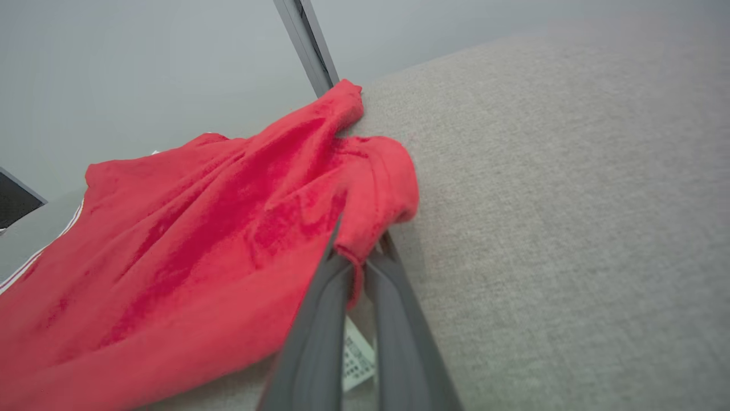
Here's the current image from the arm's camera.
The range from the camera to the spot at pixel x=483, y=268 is 124 mm.
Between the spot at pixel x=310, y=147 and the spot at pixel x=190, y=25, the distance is 549 mm.
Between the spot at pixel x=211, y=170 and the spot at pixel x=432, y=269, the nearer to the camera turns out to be the spot at pixel x=432, y=269.
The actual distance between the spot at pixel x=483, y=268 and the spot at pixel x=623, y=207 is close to 72 mm.
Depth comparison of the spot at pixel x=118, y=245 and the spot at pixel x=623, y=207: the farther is the spot at pixel x=118, y=245.
